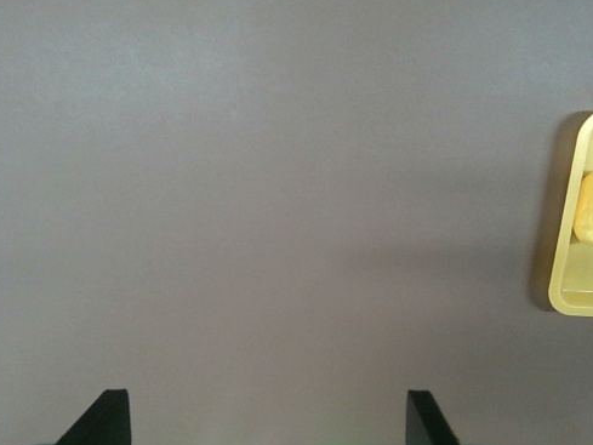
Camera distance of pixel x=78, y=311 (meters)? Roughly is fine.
0.67
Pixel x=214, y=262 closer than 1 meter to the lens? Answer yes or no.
yes
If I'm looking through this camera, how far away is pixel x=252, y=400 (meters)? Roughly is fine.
0.69
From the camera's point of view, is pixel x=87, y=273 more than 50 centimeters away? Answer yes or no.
yes
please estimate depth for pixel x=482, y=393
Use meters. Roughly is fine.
0.66
